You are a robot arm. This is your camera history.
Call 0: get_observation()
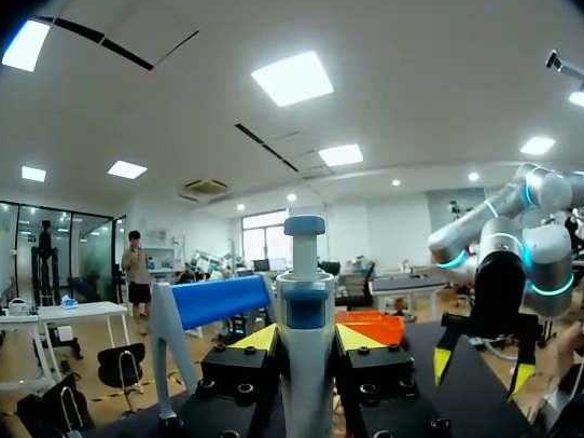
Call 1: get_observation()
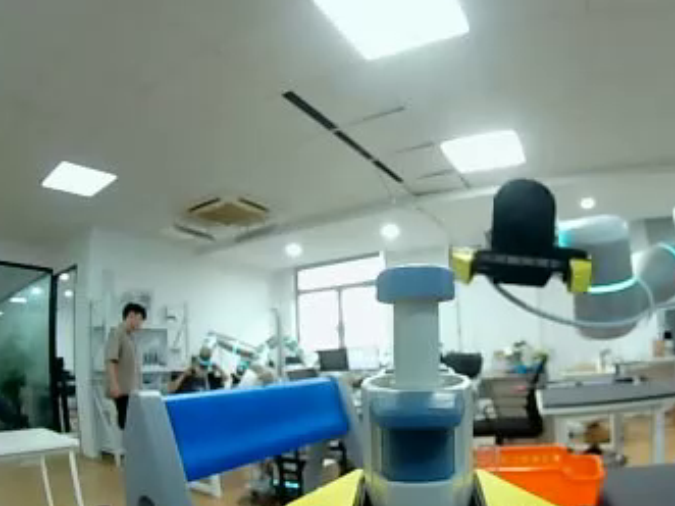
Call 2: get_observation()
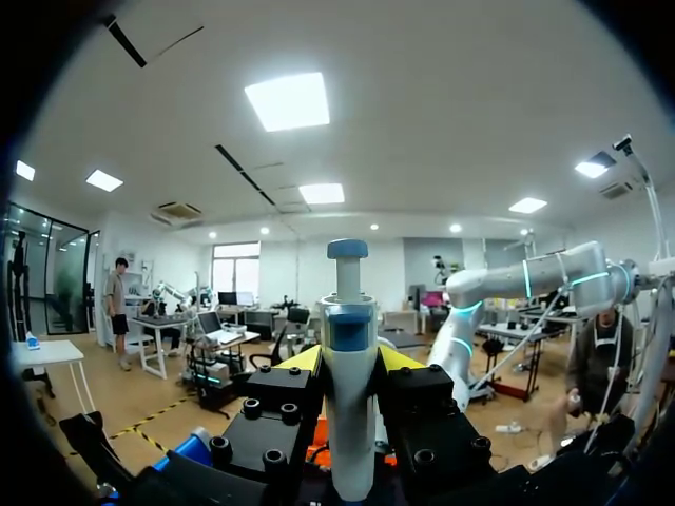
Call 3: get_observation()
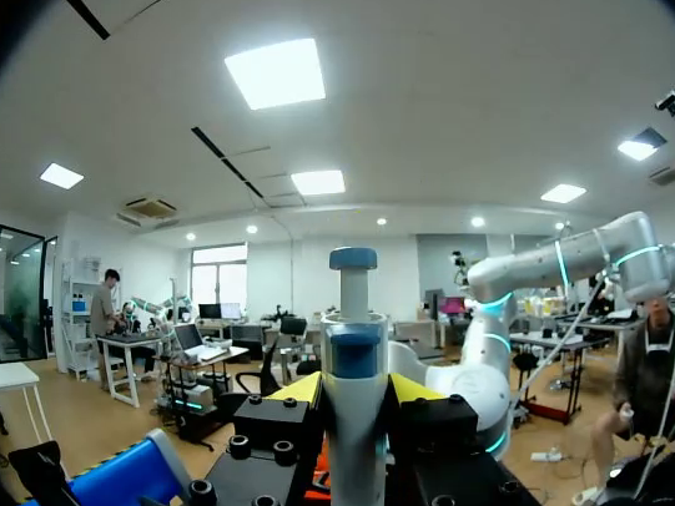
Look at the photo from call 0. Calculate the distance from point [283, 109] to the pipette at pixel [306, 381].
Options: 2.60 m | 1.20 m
2.60 m
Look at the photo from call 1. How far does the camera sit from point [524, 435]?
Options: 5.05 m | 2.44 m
2.44 m
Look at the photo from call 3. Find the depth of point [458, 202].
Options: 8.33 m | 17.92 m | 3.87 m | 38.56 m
3.87 m
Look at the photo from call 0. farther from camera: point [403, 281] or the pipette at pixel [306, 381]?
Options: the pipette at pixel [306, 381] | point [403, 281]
point [403, 281]
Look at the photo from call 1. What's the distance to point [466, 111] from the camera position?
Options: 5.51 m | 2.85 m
2.85 m
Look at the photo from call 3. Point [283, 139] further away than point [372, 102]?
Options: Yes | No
Yes
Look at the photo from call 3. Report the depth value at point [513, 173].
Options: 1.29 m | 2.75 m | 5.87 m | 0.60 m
2.75 m
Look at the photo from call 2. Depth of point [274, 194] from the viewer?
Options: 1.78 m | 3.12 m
3.12 m
